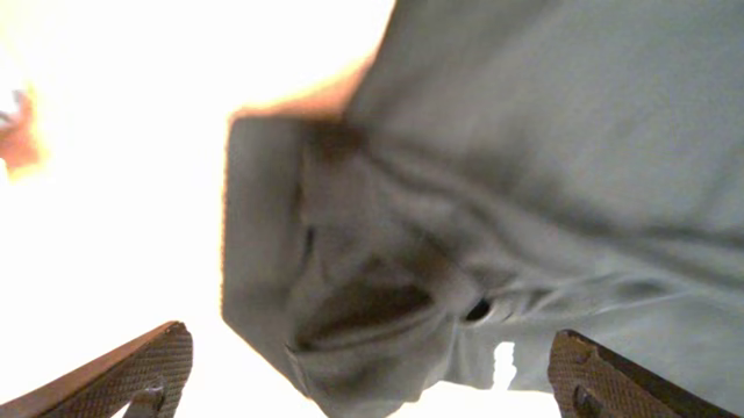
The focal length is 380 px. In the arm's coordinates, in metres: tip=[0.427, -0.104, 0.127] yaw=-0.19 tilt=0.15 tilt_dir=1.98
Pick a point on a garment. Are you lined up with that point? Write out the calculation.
Garment: pixel (509, 204)
Going straight down, the gripper lands at: (391, 195)
Gap right in the picture ~ 0.068 m
Gap up in the picture ~ -0.003 m
Picture right, in the arm's axes = (cos(yaw), sin(yaw)) = (cos(-0.19), sin(-0.19)) = (0.982, -0.189)
Picture up, in the arm's axes = (-sin(yaw), cos(yaw)) = (0.189, 0.982)
Move = gap right * picture right + gap up * picture up = 0.068 * (0.982, -0.189) + (-0.003) * (0.189, 0.982) = (0.066, -0.016) m
New position = tip + move = (0.427, -0.104) + (0.066, -0.016) = (0.493, -0.120) m
Length of the move = sqrt(0.066**2 + (-0.016)**2) = 0.068 m
Lined up (within 0.02 m)? 0.068 >= 0.02, so no
